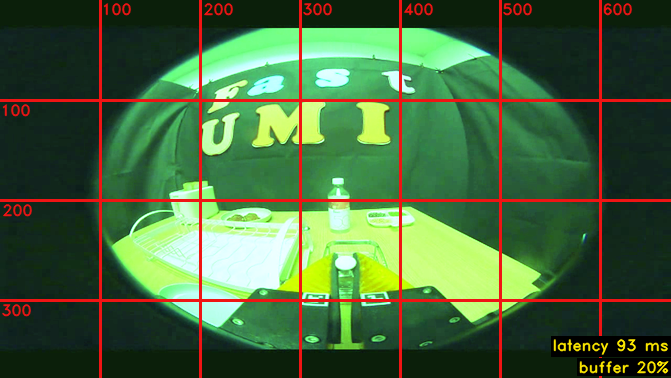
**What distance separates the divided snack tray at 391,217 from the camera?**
56.7 centimetres.

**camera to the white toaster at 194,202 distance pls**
47.2 centimetres.

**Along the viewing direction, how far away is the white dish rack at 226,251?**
32.3 centimetres.

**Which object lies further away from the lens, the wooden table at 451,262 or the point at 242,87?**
The point at 242,87.

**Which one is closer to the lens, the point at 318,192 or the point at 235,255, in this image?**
The point at 235,255.

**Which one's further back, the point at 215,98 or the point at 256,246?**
The point at 215,98.

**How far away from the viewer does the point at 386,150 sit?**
71.6 centimetres.

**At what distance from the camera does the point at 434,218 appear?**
74.0 centimetres.

